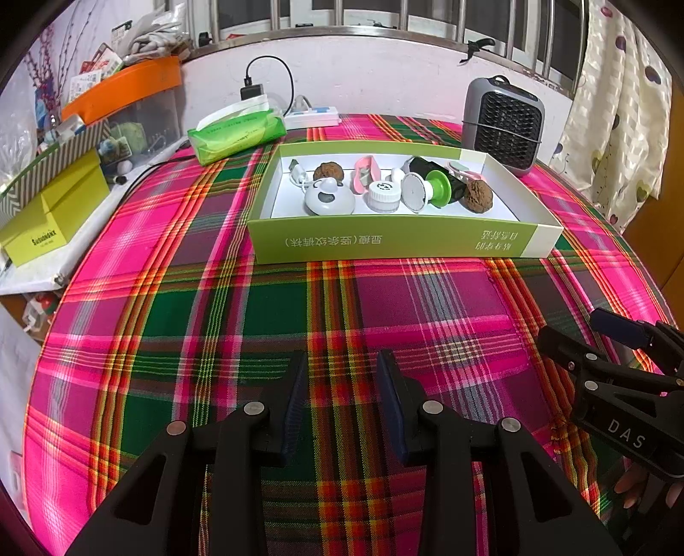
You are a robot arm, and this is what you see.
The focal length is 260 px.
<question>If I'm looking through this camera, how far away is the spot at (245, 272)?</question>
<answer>6.6 inches</answer>
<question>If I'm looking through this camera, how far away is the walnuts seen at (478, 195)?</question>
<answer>8.0 inches</answer>
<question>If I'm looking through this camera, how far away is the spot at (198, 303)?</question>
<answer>6.0 inches</answer>
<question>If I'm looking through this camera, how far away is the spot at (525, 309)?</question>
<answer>5.9 inches</answer>
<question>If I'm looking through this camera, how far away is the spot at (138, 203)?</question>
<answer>9.8 inches</answer>
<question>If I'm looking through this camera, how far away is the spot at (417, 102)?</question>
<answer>18.8 inches</answer>
